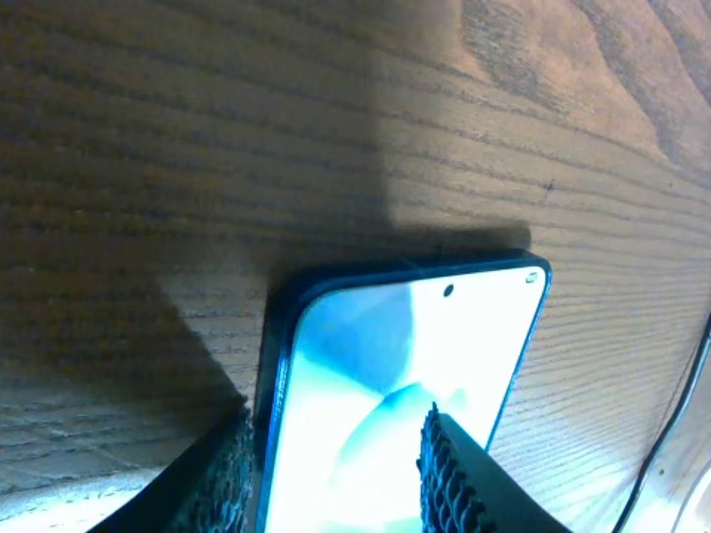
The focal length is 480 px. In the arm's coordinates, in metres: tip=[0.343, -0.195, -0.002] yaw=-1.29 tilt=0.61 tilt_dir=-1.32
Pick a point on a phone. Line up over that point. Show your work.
Phone: at (397, 335)
Going straight down, the gripper lands at: (323, 427)
Gap right in the picture: about 0.017 m
Gap up in the picture: about 0.017 m
Picture right, in the arm's axes = (cos(yaw), sin(yaw)) = (cos(-1.29), sin(-1.29)) = (0.277, -0.961)
Picture up, in the arm's axes = (-sin(yaw), cos(yaw)) = (0.961, 0.277)
Move = gap right * picture right + gap up * picture up = 0.017 * (0.277, -0.961) + 0.017 * (0.961, 0.277) = (0.021, -0.012) m
New position = tip + move = (0.343, -0.195) + (0.021, -0.012) = (0.364, -0.207) m
Distance to move = sqrt(0.021^2 + (-0.012)^2) = 0.024 m
Already lined up (within 0.02 m)? 0.024 >= 0.02, so no
